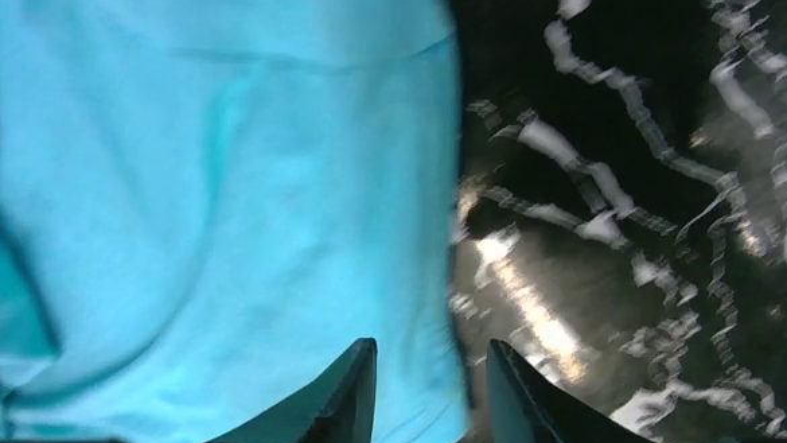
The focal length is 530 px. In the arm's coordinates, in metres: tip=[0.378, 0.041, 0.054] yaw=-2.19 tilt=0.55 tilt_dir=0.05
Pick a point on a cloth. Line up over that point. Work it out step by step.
Cloth: pixel (229, 125)
Where the gripper would land: (475, 287)
Gap right in the picture ≈ -0.087 m
Gap up in the picture ≈ 0.053 m
Picture right, in the arm's axes = (cos(yaw), sin(yaw)) = (cos(-2.19), sin(-2.19)) = (-0.580, -0.814)
Picture up, in the arm's axes = (-sin(yaw), cos(yaw)) = (0.814, -0.580)
Move = gap right * picture right + gap up * picture up = -0.087 * (-0.580, -0.814) + 0.053 * (0.814, -0.580) = (0.094, 0.040) m
New position = tip + move = (0.378, 0.041) + (0.094, 0.040) = (0.472, 0.081) m
Distance to move = sqrt(0.094^2 + 0.040^2) = 0.102 m
Lined up to begin with (within 0.02 m)? 0.102 >= 0.02, so no
